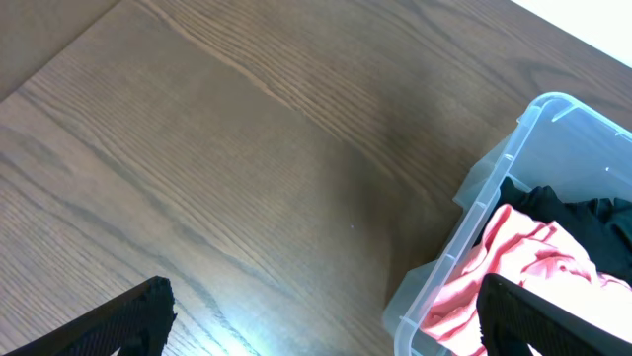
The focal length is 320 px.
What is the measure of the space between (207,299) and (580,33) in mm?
624

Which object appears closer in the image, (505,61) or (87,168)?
(87,168)

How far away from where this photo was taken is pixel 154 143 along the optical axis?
0.389 m

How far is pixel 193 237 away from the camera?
36.2cm

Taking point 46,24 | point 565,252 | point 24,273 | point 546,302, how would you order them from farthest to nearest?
point 46,24
point 24,273
point 565,252
point 546,302

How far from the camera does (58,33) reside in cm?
42.4

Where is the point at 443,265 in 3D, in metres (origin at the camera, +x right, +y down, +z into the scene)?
(0.093, 0.064, 0.237)

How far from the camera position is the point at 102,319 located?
0.069 m

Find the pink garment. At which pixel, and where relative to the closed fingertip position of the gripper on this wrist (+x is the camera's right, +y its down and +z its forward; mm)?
(514, 246), offset (158, 21, 159)

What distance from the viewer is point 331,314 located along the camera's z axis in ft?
1.142

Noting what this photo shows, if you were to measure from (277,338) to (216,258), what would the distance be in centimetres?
10.9

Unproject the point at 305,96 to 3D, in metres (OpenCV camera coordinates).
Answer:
(-0.016, -0.107, 0.419)

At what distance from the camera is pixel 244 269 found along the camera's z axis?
1.167ft

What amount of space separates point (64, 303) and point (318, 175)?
1.005 feet

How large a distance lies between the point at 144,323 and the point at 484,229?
264mm

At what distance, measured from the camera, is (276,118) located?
0.408m

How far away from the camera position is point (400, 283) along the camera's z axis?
1.186 feet

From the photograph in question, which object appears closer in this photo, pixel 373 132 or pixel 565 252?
pixel 565 252
